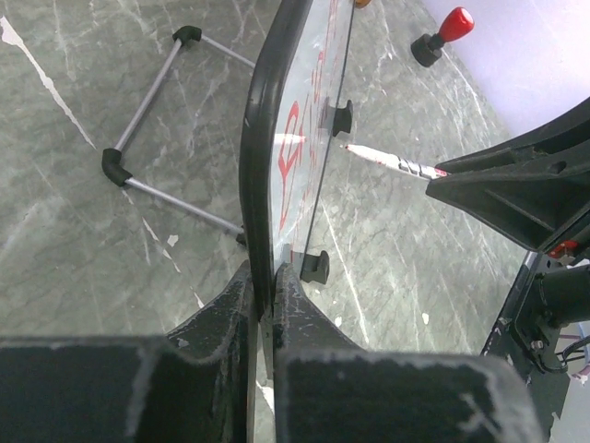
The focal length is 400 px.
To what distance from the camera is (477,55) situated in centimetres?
68.1

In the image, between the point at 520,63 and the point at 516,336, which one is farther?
the point at 520,63

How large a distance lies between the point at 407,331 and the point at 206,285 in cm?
19.0

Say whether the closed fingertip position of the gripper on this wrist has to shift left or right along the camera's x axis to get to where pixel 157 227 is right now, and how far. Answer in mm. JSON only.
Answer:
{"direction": "left", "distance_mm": 80}

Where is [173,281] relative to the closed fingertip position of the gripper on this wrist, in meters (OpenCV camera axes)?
(-0.067, 0.020, 0.100)

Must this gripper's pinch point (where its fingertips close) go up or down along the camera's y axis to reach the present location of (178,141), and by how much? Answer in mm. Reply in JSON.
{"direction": "up", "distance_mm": 76}

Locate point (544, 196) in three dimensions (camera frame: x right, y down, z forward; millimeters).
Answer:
(147, -15, 236)

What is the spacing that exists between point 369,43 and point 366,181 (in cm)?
20.8

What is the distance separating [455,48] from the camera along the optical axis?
693 mm

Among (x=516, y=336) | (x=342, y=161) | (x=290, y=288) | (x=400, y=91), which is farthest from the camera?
(x=400, y=91)

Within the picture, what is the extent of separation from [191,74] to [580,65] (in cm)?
59.6

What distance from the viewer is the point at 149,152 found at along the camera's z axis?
0.271 m

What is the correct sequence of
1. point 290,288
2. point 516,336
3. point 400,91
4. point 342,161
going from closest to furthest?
1. point 290,288
2. point 342,161
3. point 516,336
4. point 400,91

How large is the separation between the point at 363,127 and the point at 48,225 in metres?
0.311

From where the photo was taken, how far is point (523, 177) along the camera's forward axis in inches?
9.09

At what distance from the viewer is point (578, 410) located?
1.514ft

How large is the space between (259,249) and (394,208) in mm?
320

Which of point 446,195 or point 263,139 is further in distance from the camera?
point 446,195

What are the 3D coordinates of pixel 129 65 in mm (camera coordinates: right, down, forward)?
(-121, -113, 286)

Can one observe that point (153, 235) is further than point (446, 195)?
No

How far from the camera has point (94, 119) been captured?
10.10 inches

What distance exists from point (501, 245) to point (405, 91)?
0.743ft

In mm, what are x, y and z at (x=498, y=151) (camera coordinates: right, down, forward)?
(129, -44, 254)

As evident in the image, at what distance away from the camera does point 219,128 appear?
313mm

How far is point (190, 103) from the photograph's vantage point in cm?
30.5

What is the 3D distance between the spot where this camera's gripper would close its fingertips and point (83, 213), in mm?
144

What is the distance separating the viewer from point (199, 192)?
28.2 centimetres
